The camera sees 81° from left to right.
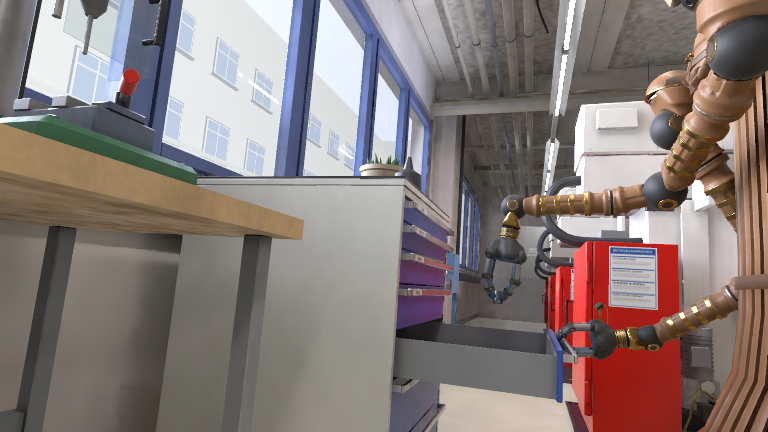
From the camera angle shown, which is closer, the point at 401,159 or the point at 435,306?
the point at 435,306

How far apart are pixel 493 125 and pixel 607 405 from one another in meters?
5.286

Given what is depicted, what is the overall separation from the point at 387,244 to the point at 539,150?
8.362 m

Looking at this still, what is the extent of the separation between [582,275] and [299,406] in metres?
1.616

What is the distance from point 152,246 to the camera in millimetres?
1659

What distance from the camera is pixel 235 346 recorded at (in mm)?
935

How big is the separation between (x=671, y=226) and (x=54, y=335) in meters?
2.645

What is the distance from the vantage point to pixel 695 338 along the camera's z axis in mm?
2150

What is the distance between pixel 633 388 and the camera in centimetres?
201.9

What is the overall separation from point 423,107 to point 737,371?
499.3 cm

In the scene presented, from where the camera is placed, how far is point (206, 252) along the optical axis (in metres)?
1.461

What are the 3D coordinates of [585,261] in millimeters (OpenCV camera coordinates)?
(967, 218, 2172)

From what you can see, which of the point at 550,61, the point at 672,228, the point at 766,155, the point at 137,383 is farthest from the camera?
the point at 550,61

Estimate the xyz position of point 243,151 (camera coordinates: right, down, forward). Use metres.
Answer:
(-5.971, -2.741, 19.231)

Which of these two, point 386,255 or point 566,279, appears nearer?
point 386,255

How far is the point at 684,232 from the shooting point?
7.644 feet

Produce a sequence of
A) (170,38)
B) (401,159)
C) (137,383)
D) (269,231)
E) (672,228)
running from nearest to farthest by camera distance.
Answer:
(269,231)
(137,383)
(170,38)
(672,228)
(401,159)

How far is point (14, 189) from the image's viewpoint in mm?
563

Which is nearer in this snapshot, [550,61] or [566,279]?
[566,279]

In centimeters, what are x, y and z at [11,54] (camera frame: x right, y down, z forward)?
(-66.2, -28.7, 80.5)

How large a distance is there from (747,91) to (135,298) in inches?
72.53

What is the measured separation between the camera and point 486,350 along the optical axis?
1.186 metres

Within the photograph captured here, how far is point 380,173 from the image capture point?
190.4 centimetres
